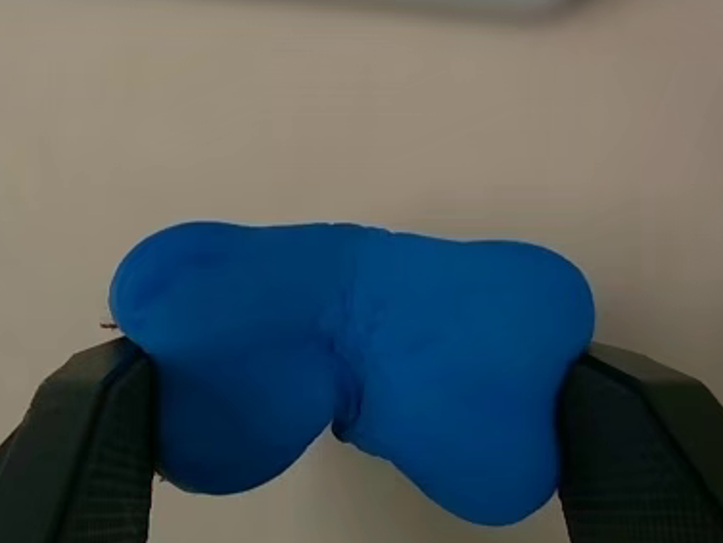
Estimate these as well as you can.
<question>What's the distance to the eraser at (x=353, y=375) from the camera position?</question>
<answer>about 0.093 m</answer>
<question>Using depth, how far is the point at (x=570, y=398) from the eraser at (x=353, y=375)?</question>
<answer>about 0.026 m</answer>
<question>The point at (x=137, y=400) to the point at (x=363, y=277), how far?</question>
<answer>about 0.031 m</answer>
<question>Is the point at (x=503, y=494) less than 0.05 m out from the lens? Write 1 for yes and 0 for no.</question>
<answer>0</answer>
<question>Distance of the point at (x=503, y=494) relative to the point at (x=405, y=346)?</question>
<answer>about 0.021 m</answer>
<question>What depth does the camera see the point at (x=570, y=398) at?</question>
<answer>about 0.094 m</answer>
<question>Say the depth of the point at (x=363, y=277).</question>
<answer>about 0.095 m</answer>
